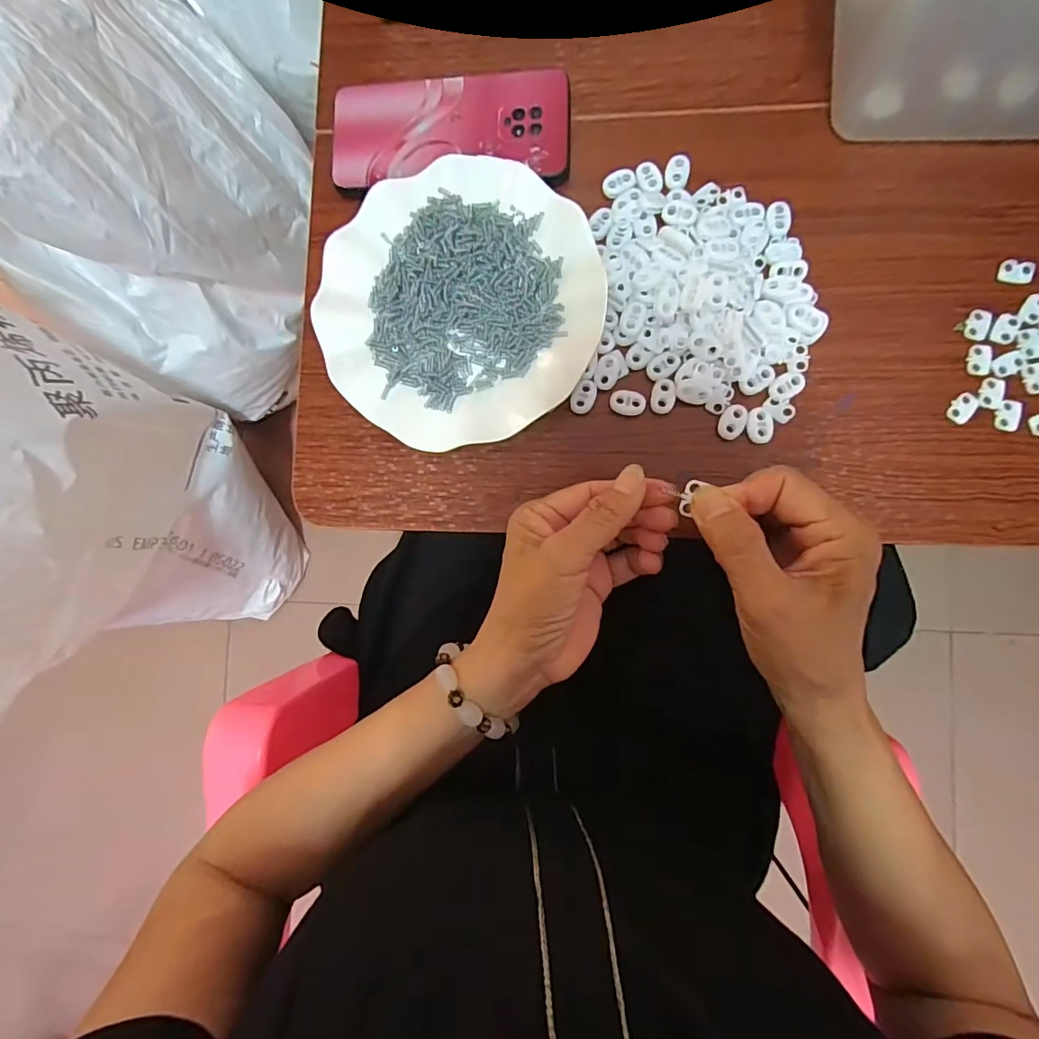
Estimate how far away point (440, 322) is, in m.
0.325
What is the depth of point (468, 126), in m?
0.345
